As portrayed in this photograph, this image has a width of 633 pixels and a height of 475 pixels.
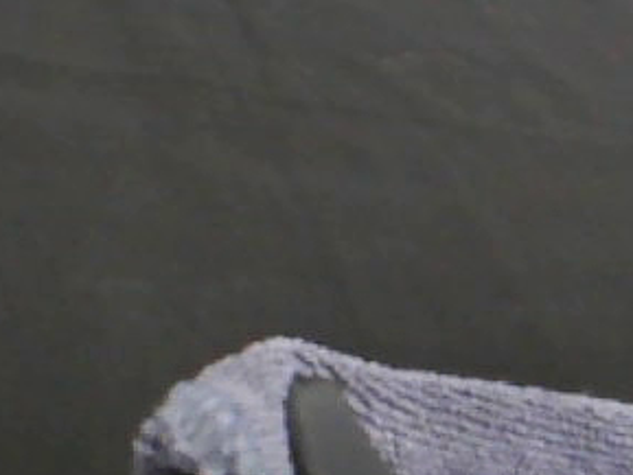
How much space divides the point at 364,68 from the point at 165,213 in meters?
0.26

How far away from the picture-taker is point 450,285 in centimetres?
64.7

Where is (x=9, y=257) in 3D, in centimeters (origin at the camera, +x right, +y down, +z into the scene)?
(-14.8, 1.0, 51.7)

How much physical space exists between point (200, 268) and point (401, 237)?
0.481 ft

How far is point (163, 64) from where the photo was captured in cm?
68.4

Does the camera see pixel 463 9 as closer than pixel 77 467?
No

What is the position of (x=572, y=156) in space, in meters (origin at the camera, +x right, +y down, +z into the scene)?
(0.192, -0.061, 0.822)

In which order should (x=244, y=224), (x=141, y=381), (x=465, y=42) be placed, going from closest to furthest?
(x=141, y=381) < (x=244, y=224) < (x=465, y=42)

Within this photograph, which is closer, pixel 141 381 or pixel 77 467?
pixel 77 467

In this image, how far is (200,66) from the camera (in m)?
0.70

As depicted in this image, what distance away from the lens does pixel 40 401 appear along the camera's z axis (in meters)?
0.47

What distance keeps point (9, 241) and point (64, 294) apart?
0.129 ft

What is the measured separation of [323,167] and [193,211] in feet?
0.37

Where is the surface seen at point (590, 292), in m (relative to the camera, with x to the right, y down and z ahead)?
(0.173, 0.034, 0.702)

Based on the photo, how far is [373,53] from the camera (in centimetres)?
81.2

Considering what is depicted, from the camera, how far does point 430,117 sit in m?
0.78

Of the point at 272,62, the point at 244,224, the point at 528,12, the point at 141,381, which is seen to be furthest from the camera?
the point at 528,12

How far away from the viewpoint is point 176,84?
67.5 cm

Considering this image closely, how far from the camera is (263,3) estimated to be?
0.80 metres

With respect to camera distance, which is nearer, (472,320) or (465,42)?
(472,320)

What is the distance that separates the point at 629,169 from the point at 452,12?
0.660ft

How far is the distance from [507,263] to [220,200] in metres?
0.19

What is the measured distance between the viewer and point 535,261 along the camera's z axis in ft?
2.30
